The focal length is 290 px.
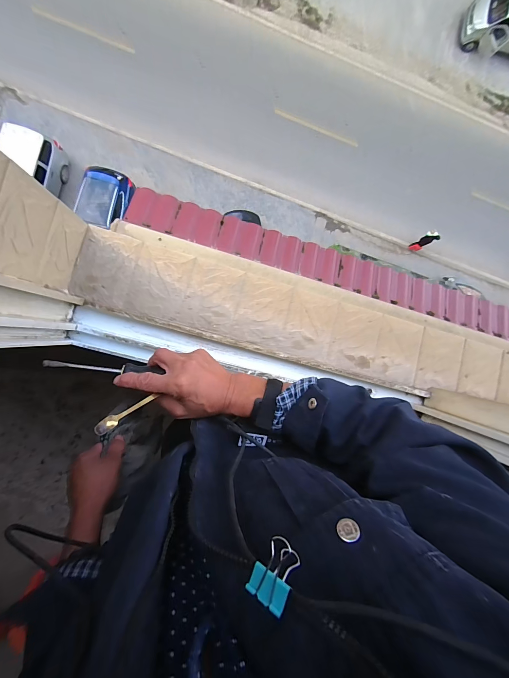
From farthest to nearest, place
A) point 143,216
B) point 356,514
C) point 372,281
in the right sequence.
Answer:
point 372,281, point 143,216, point 356,514

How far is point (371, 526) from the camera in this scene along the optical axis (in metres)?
0.195

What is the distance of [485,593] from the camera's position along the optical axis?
0.156 metres

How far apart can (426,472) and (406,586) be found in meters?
0.123

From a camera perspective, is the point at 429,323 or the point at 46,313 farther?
the point at 429,323

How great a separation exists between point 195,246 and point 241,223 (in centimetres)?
78.6

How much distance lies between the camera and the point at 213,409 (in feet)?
1.249

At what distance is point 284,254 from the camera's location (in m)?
1.311

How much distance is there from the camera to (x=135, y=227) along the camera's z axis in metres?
0.566

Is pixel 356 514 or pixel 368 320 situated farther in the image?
pixel 368 320

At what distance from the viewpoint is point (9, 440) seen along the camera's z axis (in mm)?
1147

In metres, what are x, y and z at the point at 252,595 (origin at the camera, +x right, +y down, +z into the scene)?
(-0.001, 0.158, 0.178)

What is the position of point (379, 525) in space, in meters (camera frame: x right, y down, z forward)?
(0.084, 0.126, 0.195)

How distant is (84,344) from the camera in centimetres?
48.5

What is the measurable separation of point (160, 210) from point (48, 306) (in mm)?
958

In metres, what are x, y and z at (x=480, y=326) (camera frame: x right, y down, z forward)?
(1.100, -0.063, 1.400)

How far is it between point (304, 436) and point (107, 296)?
41.4 centimetres

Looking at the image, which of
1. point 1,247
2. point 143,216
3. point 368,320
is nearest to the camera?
point 1,247

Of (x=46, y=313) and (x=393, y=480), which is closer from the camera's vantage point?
(x=393, y=480)

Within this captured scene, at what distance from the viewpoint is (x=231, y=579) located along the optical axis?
19.0 centimetres

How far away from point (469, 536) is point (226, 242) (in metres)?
1.237

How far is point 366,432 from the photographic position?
1.084ft

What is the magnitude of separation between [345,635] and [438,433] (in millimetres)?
214
